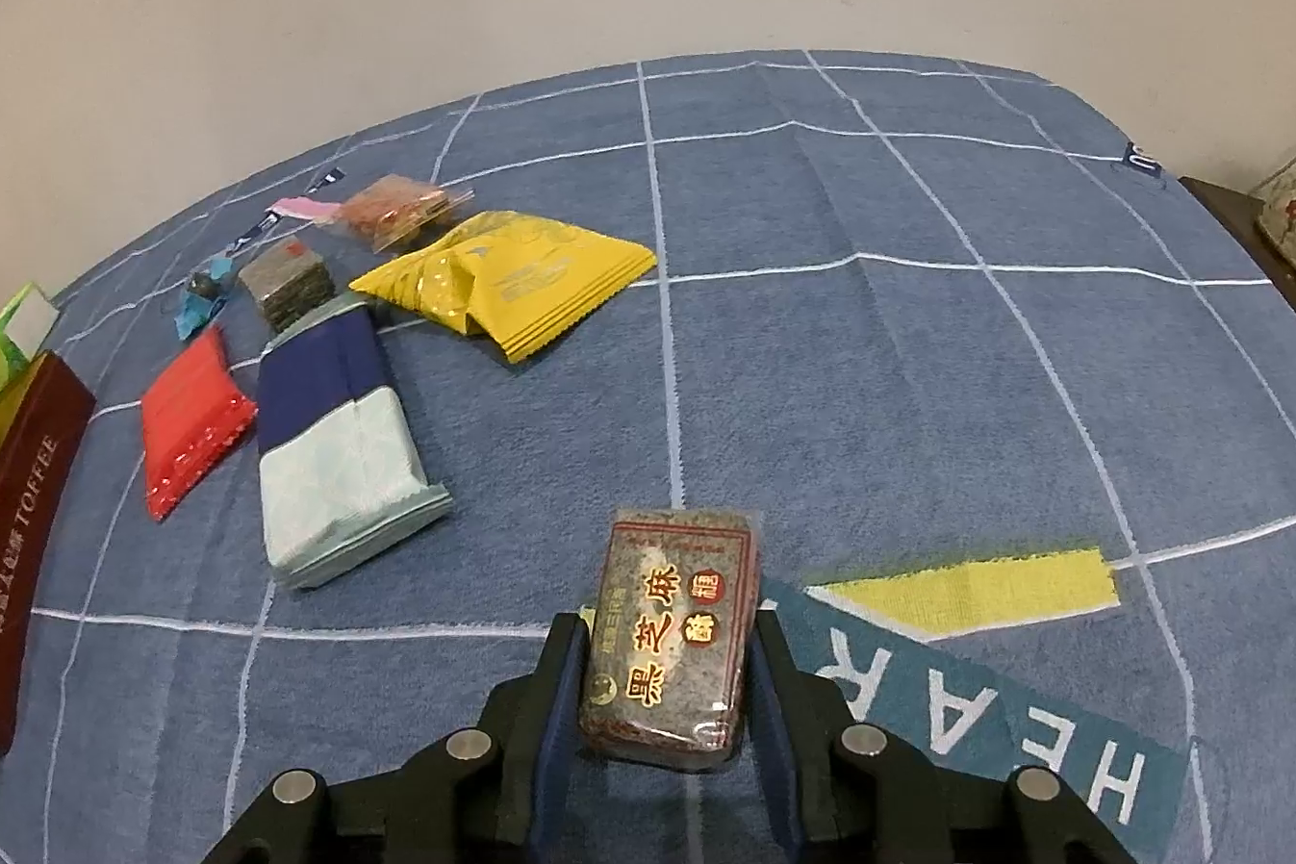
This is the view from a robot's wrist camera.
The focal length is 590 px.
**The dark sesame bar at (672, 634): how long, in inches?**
About 2.0 in.

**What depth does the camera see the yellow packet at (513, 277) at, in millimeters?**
The yellow packet at (513, 277) sits about 184 mm away.

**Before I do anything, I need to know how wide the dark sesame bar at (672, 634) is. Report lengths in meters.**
Probably around 0.030 m.

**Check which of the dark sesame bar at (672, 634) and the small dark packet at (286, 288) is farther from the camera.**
Probably the small dark packet.

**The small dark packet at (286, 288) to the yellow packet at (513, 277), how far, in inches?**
Around 4.4 in.

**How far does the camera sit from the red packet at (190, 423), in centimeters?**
The depth is 17.7 cm.

